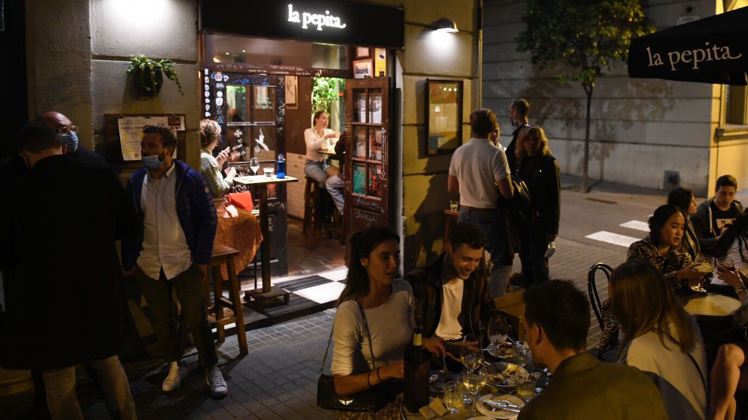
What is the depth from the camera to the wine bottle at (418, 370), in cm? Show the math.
Edge pixels: (417, 327), (414, 412)
Actual size parallel to the image plane ≈ 37.0 cm
Size in the image = √((417 - 414)² + (412 - 327)²) = 85 px
Focal length ≈ 630 px
Distance = focal length · actual size / size in the image = 630 · 37.0 / 85 = 274.2 cm
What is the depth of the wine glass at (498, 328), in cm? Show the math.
Edge pixels: (498, 313), (496, 348)
Actual size parallel to the image plane ≈ 18.6 cm
Size in the image = √((498 - 496)² + (348 - 313)²) = 35 px
Distance = focal length · actual size / size in the image = 630 · 18.6 / 35 = 334.8 cm
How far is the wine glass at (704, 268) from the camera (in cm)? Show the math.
Edge pixels: (705, 254), (696, 292)
Actual size parallel to the image plane ≈ 27.9 cm
Size in the image = √((705 - 696)² + (292 - 254)²) = 39 px
Distance = focal length · actual size / size in the image = 630 · 27.9 / 39 = 450.7 cm
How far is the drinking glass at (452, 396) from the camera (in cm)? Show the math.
Edge pixels: (453, 380), (453, 413)
Actual size parallel to the image plane ≈ 14.4 cm
Size in the image = 413 - 380 = 33 px
Distance = focal length · actual size / size in the image = 630 · 14.4 / 33 = 274.9 cm
